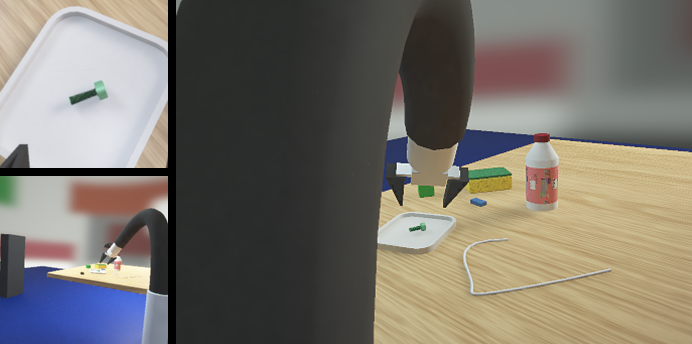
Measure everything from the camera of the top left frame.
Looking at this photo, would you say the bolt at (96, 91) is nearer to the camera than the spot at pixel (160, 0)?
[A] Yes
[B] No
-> [A]
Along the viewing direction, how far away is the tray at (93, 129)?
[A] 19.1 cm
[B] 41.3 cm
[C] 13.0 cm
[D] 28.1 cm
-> [A]
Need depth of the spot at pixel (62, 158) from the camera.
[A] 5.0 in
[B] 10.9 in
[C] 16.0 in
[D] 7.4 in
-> [D]
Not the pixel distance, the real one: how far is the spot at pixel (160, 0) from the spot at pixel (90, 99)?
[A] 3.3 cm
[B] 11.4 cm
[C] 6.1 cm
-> [B]
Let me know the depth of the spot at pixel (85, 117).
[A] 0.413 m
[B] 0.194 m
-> [B]
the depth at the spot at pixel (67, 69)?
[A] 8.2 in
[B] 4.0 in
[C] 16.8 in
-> [A]
